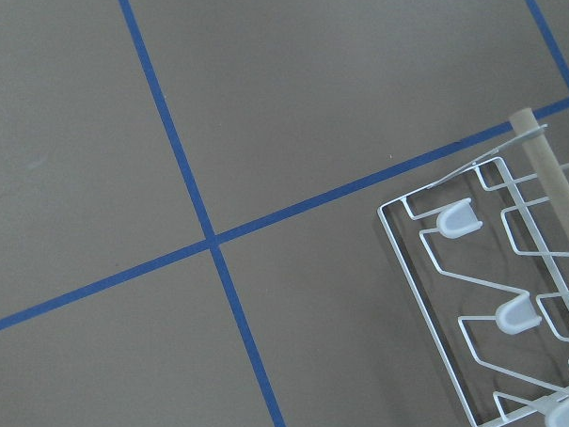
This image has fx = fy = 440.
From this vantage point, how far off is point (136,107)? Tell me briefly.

Maybe 45.9 cm.

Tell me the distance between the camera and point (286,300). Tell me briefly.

43.2 cm, roughly.

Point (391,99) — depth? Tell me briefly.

Close to 45.4 cm.

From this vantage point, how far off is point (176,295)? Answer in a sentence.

That's 43.5 cm.

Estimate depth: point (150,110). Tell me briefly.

Roughly 45.8 cm from the viewpoint.

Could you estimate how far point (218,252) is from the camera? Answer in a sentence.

I'd estimate 43.9 cm.

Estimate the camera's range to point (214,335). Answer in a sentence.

It's roughly 43.0 cm from the lens.

